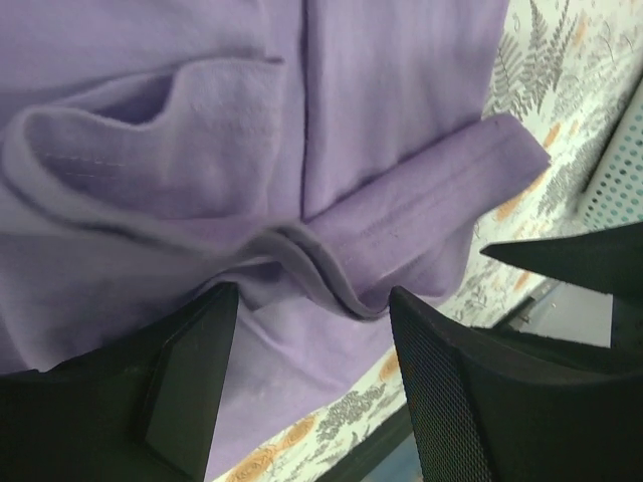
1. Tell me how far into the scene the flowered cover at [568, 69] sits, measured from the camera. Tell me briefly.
Maybe 0.274m.
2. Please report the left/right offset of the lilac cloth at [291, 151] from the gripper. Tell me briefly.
0.007m left, roughly.
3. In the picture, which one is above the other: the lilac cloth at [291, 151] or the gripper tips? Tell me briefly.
The lilac cloth at [291, 151] appears above the gripper tips in the picture.
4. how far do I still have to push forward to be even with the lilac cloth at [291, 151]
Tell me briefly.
Roughly 0.036m.
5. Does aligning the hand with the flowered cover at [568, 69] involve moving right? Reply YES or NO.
YES
